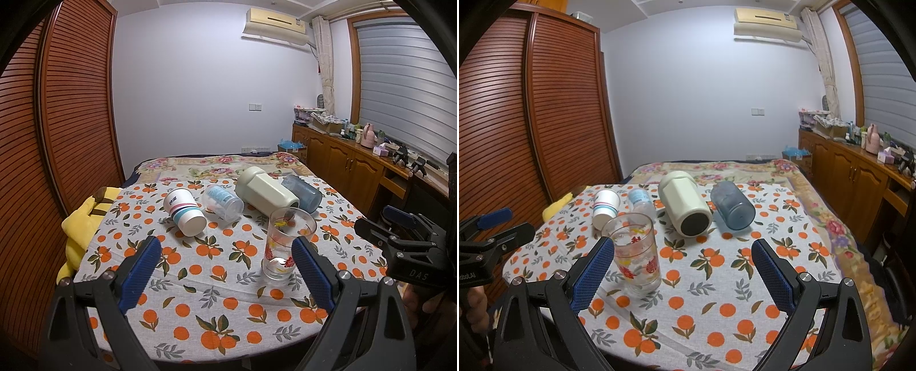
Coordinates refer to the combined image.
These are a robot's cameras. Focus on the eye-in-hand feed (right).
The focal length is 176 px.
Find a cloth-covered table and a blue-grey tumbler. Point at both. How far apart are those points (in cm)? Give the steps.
Cloth-covered table: pixel (716, 299), depth ~ 20.1 cm
Blue-grey tumbler: pixel (731, 208), depth ~ 31.1 cm
Difference in the image plane ~ 12.2 cm
Depth difference = 31.1 - 20.1 = 11.0 cm
Total distance = sqrt(difference in the image plane**2 + depth difference**2) = sqrt(12.2**2 + 11.0**2) = 16.4 cm
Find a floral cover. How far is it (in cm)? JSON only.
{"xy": [744, 168], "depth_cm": 134.7}
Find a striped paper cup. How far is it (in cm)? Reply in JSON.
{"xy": [605, 207], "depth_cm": 35.1}
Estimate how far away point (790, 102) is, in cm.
175.2
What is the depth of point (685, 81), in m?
1.886
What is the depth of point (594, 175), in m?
1.162
